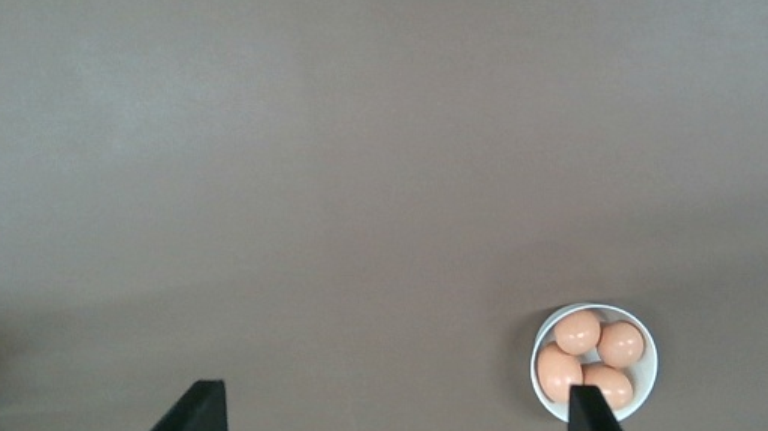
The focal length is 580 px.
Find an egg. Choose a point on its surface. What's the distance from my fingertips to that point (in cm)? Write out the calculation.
Where the fingertips would meet: at (402, 397), depth ≈ 16.4 cm
Egg: at (559, 370), depth ≈ 53.0 cm
Ahead = object depth − fingertip depth = 53.0 − 16.4 = 36.6 cm
Right of the fingertips ≈ 11.9 cm
Down from the fingertips ≈ 10.9 cm
Distance = √(ahead² + right² + down²) = √(36.6² + 11.9² + 10.9²) = 40.0 cm
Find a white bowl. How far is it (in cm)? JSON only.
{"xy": [642, 371], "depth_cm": 53.9}
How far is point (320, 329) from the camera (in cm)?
57.1
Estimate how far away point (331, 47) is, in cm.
54.3
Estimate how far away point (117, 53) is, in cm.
54.0
